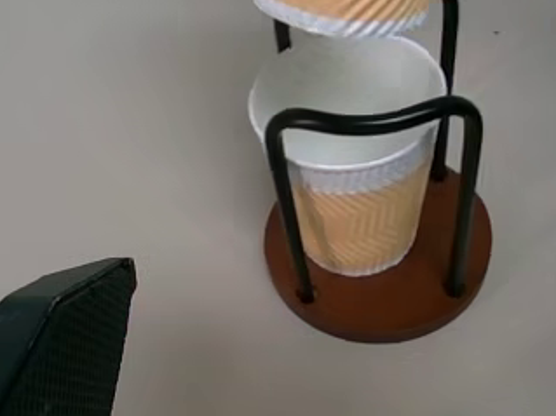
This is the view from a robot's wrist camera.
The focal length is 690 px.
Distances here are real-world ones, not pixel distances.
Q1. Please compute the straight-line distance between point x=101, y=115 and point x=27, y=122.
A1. 0.046 meters

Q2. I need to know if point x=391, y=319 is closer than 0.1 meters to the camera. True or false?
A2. false

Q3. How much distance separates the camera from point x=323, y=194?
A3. 0.245 meters

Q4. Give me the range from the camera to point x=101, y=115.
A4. 0.394 meters

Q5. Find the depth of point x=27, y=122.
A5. 0.401 meters

